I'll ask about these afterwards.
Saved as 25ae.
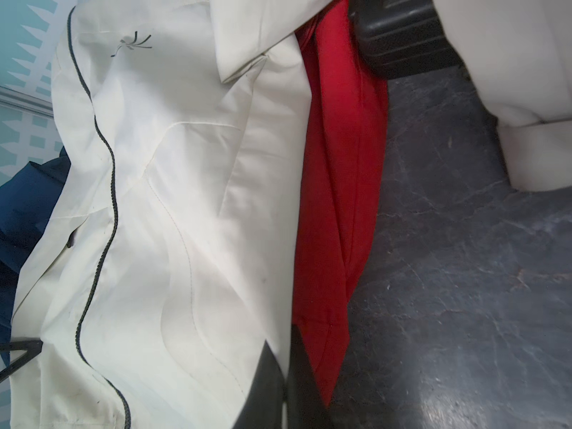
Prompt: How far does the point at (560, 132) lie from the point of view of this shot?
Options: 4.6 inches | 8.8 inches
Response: 4.6 inches

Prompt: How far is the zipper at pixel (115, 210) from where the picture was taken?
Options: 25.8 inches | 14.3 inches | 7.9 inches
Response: 7.9 inches

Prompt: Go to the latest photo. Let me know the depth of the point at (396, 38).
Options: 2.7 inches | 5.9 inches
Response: 5.9 inches

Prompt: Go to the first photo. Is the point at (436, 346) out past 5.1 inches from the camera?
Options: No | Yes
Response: Yes

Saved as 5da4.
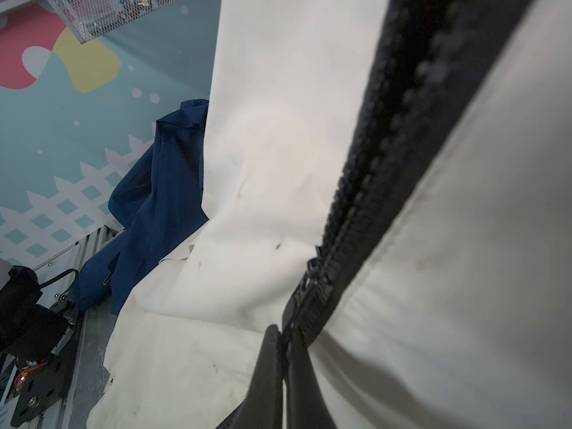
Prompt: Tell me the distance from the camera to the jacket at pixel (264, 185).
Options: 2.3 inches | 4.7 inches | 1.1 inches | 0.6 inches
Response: 4.7 inches

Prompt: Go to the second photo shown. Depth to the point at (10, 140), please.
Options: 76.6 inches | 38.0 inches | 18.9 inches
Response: 18.9 inches

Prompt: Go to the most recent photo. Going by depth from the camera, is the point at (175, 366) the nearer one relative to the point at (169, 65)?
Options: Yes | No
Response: Yes

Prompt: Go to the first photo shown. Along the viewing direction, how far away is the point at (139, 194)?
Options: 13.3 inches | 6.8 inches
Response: 6.8 inches

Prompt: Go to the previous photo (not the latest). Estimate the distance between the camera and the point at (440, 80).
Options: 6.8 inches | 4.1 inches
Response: 6.8 inches

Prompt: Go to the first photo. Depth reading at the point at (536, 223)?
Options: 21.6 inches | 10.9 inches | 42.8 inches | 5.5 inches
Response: 5.5 inches

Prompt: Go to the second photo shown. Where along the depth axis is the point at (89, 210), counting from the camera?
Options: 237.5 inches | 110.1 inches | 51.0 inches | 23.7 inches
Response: 23.7 inches

